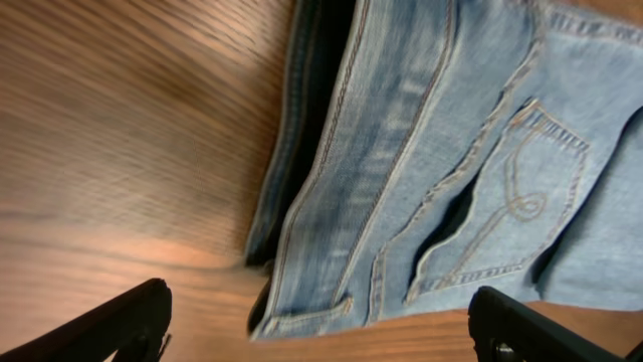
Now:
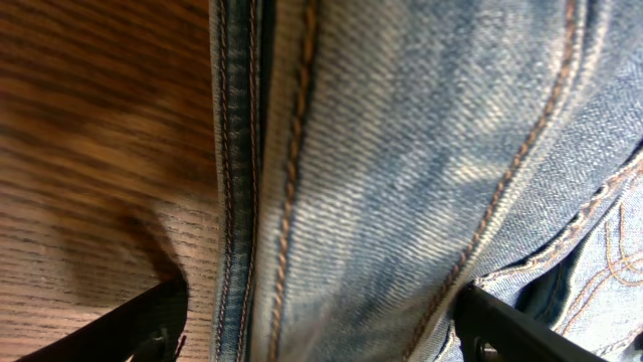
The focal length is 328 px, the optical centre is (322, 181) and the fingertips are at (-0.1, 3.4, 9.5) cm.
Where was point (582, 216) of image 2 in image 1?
[474, 147]
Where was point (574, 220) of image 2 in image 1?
[469, 150]
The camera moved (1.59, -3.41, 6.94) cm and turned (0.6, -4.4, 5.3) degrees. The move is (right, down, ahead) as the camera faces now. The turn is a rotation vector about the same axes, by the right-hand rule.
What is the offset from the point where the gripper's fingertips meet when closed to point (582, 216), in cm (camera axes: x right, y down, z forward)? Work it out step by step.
In image 1: (474, 147)
Lens distortion: small
Without the rotation = (474, 147) rotated by (-0.6, 4.4, -5.3) degrees = (502, 134)
Disparity in y = 134 - 216 = -82 px
Pixels from centre = 134 - 181 = -47 px
Depth = (focal length * move down - pixels from centre * move ahead) / disparity = (328 * (-3.41) - (-47) * 6.94) / (-82) = (-1118.48 - (-326.18)) / (-82) = -792.3 / (-82) = 9.7 cm
Right of the camera = (x - centre x) * depth / focal length = (582 - 322) * 9.7 / 328 = 7.7 cm
Down from the camera = (y - centre y) * depth / focal length = (216 - 181) * 9.7 / 328 = 1.0 cm
Offset = (right, down, depth) - fingertips = (7.7, 1.0, 9.7) - (-0.1, 3.4, 9.5) = (7.8, -2.4, 0.2) cm
If I closed now, would that point be between the fingertips? no
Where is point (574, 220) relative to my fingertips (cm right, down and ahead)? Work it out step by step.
In image 1: (469, 150)
Lens distortion: small
Without the rotation = (469, 150) rotated by (-0.6, 4.4, -5.3) degrees = (497, 137)
Disparity in y = 137 - 220 = -83 px
Pixels from centre = 137 - 181 = -44 px
Depth = (focal length * move down - pixels from centre * move ahead) / disparity = (328 * (-3.41) - (-44) * 6.94) / (-83) = (-1118.48 - (-305.36)) / (-83) = -813.12 / (-83) = 9.8 cm
Right of the camera = (x - centre x) * depth / focal length = (574 - 322) * 9.8 / 328 = 7.5 cm
Down from the camera = (y - centre y) * depth / focal length = (220 - 181) * 9.8 / 328 = 1.2 cm
Offset = (right, down, depth) - fingertips = (7.5, 1.2, 9.8) - (-0.1, 3.4, 9.5) = (7.6, -2.2, 0.3) cm
If I closed now, would that point be between the fingertips? no
